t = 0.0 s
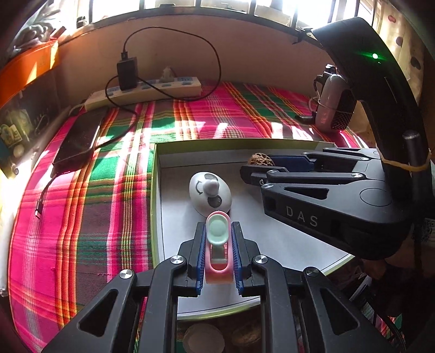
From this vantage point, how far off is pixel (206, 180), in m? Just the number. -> 0.141
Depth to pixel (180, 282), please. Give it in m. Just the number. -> 0.067
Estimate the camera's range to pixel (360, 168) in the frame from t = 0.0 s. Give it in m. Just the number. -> 0.078
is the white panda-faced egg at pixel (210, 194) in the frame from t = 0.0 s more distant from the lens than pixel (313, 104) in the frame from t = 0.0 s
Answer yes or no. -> no
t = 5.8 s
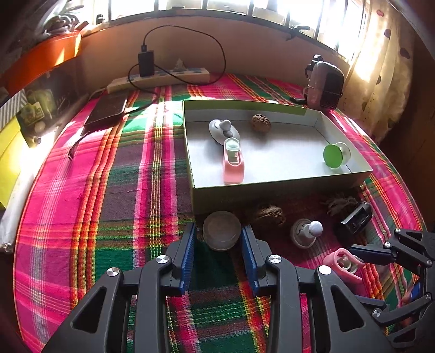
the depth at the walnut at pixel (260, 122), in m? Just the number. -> 0.202
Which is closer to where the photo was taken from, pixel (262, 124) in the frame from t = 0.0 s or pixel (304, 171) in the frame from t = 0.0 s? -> pixel (304, 171) in the frame from t = 0.0 s
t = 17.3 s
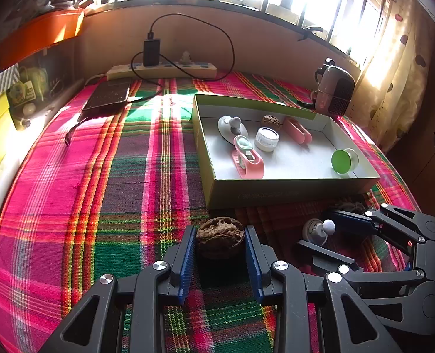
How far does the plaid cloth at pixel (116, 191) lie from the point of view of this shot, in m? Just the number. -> 0.139
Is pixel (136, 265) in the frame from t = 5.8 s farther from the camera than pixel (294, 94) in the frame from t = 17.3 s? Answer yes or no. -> no
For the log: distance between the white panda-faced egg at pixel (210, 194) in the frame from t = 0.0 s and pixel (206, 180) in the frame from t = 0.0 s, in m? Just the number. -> 0.013
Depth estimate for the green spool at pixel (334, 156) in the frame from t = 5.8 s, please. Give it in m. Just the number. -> 0.181
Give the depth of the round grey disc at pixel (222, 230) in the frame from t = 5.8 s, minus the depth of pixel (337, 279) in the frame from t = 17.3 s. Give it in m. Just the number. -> 0.055
